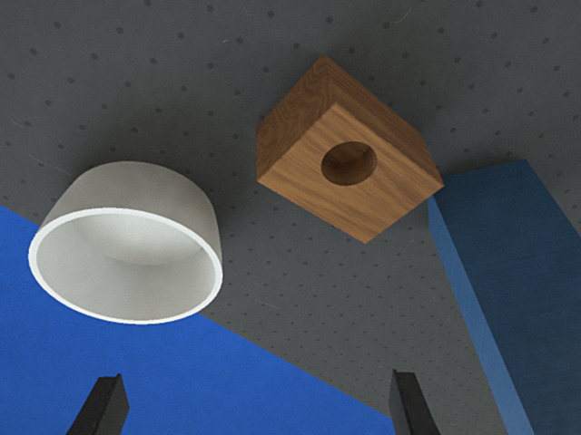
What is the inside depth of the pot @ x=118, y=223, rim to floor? 42 mm.
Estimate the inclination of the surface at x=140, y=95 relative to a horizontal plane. 0 degrees.
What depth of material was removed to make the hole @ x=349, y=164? 19 mm.
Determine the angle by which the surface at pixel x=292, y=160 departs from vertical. 90 degrees.
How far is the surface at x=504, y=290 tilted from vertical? 0 degrees.
